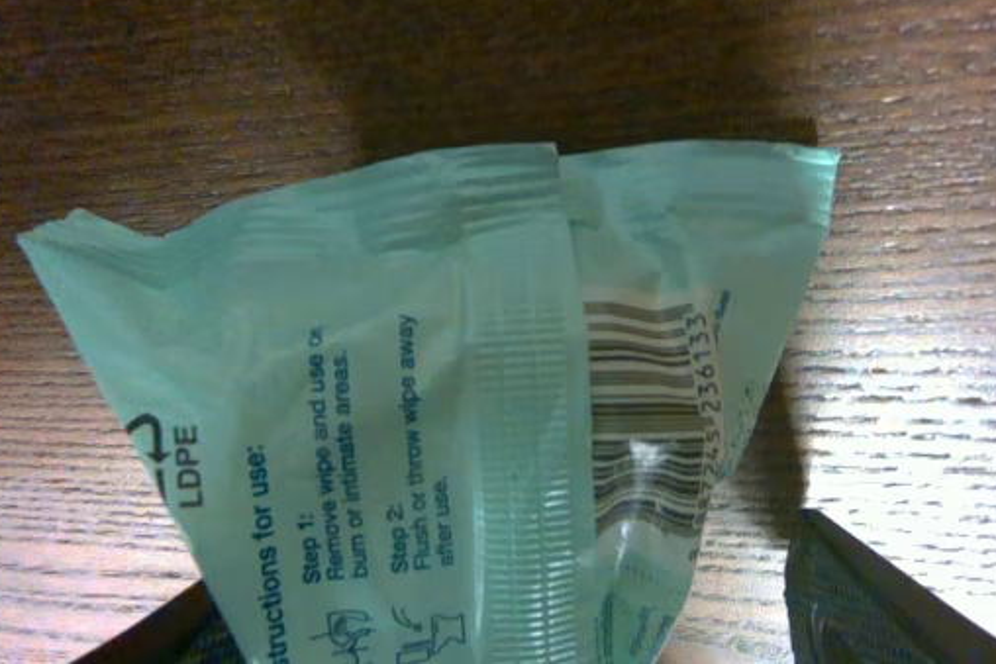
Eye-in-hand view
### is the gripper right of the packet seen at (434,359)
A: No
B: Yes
B

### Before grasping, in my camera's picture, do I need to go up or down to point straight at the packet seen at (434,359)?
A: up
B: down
A

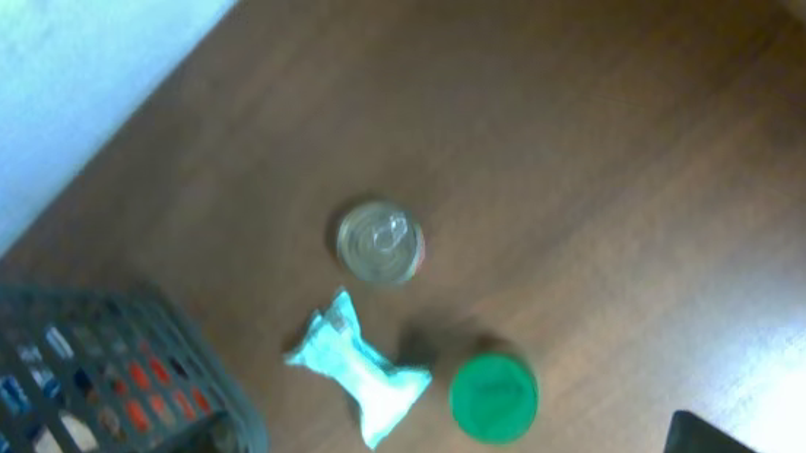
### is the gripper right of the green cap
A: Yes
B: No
B

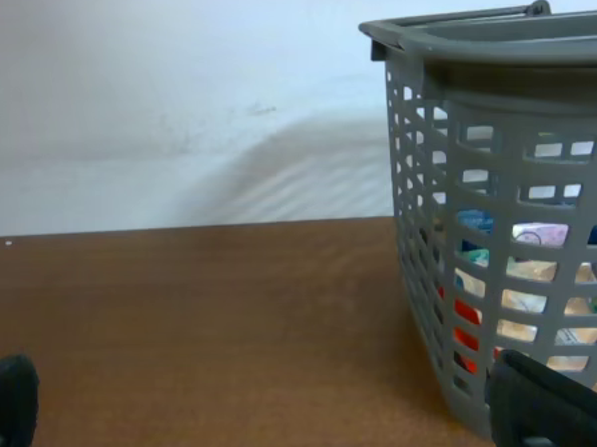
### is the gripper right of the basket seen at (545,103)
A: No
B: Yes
A

